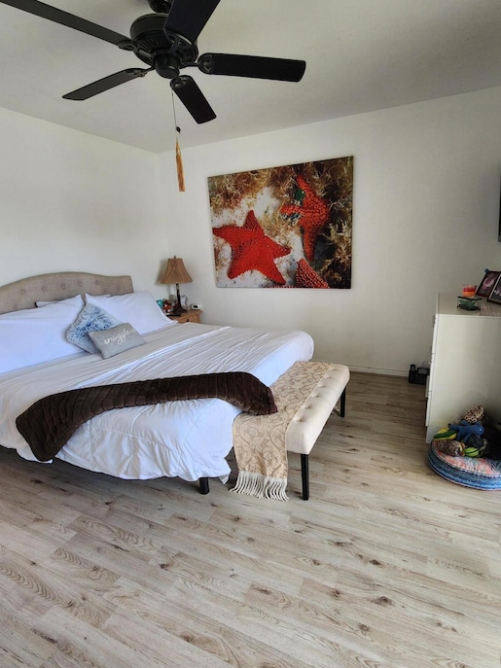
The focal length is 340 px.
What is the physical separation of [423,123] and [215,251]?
2.40 meters

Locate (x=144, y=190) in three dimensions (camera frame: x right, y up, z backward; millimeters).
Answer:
(-1229, 1681, -4089)

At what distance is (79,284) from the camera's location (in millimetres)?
3317

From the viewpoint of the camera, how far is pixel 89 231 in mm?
3496

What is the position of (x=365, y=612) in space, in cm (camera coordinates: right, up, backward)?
(44, -107, -127)

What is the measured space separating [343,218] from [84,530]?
3.17 m

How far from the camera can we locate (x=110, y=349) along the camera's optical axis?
2.66m

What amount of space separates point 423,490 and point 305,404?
0.81m

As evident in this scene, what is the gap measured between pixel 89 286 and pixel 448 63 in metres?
3.38

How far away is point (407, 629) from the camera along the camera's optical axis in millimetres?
1197

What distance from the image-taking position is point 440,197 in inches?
116

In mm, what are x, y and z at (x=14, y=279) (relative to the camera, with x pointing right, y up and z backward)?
(-1954, 448, -2936)

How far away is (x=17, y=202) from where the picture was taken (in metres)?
2.93

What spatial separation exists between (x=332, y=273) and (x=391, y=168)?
1.07 metres

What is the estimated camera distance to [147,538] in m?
1.69

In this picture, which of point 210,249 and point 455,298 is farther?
point 210,249

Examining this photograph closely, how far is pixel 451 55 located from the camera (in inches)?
84.6

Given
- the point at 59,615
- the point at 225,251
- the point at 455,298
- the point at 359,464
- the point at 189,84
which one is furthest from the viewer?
the point at 225,251

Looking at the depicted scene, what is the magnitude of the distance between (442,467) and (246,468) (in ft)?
3.78

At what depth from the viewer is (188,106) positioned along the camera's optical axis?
203 cm

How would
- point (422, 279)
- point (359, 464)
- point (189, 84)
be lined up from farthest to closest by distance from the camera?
1. point (422, 279)
2. point (359, 464)
3. point (189, 84)

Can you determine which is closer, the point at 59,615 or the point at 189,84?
the point at 59,615

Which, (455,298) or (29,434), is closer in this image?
(29,434)
